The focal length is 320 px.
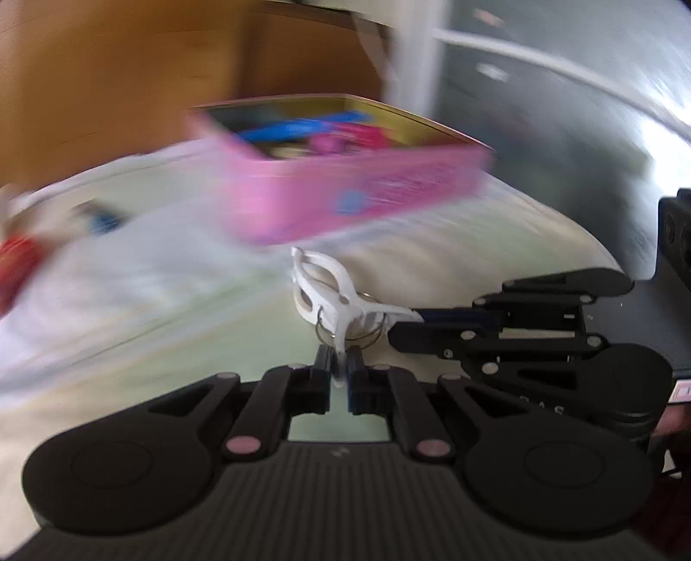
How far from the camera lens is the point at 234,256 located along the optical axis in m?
0.23

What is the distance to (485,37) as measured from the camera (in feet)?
1.44

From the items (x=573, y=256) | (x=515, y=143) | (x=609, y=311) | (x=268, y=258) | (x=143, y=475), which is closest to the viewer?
(x=143, y=475)

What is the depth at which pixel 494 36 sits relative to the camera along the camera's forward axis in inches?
16.73

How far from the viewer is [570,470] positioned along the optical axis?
0.138 ft

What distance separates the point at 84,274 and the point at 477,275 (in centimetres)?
31.3

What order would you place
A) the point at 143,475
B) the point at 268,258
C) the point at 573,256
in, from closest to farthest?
the point at 143,475, the point at 268,258, the point at 573,256

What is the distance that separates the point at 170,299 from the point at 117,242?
104mm

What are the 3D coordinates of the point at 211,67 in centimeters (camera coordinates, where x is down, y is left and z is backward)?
(-33.7, 20.1, -40.5)

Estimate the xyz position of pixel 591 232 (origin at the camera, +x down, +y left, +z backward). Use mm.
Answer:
(-81, -451, -434)

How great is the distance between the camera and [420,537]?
36mm

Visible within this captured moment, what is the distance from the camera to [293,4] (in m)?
0.40

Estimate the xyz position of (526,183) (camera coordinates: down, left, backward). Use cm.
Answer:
(-17.9, -35.8, -51.4)

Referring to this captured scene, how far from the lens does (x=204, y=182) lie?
1.099 ft

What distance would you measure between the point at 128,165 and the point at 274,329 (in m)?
0.37

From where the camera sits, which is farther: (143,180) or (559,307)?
(143,180)

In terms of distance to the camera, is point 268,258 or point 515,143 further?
point 515,143

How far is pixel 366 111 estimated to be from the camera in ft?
1.70

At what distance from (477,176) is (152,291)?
36.9 cm

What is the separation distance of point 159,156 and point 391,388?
0.47 metres

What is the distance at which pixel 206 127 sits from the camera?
0.30 m

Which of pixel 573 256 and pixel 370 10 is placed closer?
pixel 573 256

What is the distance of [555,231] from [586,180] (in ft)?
0.65
